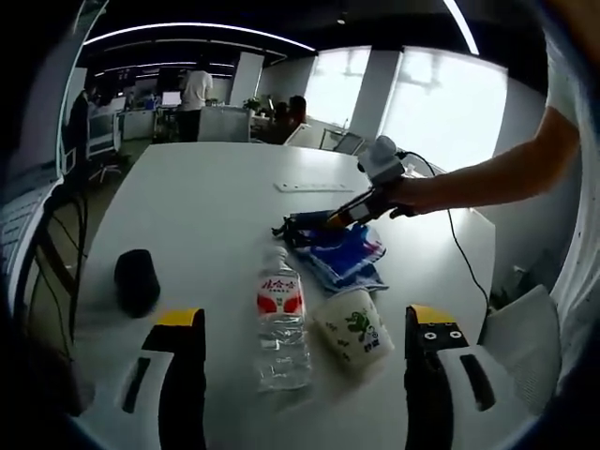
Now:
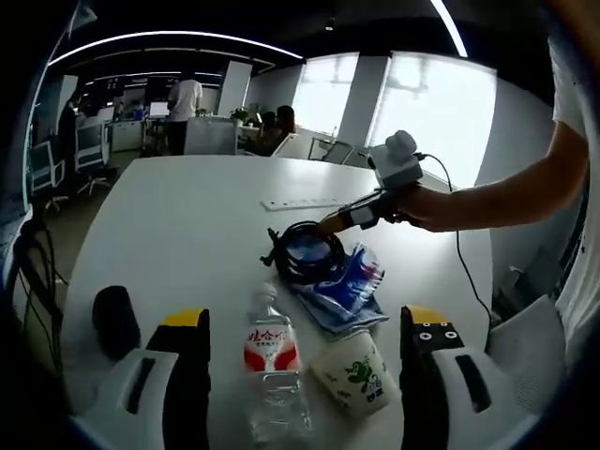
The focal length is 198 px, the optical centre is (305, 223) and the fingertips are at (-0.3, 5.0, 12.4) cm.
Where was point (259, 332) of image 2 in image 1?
[271, 281]
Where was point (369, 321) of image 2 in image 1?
[370, 287]
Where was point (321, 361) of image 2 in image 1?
[323, 310]
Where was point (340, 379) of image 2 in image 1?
[340, 327]
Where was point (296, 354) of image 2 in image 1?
[302, 304]
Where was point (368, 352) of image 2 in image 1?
[366, 307]
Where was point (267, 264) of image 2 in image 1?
[276, 234]
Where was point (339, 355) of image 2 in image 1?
[340, 306]
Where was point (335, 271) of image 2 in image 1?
[337, 240]
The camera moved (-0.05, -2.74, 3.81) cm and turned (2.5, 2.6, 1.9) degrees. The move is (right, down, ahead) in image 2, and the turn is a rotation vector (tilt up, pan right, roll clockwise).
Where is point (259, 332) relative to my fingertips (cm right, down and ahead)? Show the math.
Same point in image 1: (271, 281)
Lens distortion: too large to triangulate
Estimated depth ≈ 15.5 cm
Right of the camera ≈ -4.1 cm
Down from the camera ≈ 9.7 cm
Offset = (right, down, depth) - fingertips = (-4.1, 9.7, 15.5) - (-0.3, 5.0, 12.4) = (-3.8, 4.7, 3.1) cm
Would closing now pinch that exact spot? no
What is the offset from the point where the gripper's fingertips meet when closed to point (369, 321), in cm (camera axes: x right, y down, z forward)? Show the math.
Same point in image 1: (370, 287)
Lens distortion: too large to triangulate
Estimated depth ≈ 23.0 cm
Right of the camera ≈ 8.6 cm
Down from the camera ≈ 12.9 cm
Offset = (right, down, depth) - fingertips = (8.6, 12.9, 23.0) - (-0.3, 5.0, 12.4) = (8.9, 7.9, 10.6) cm
Would closing now pinch that exact spot? no
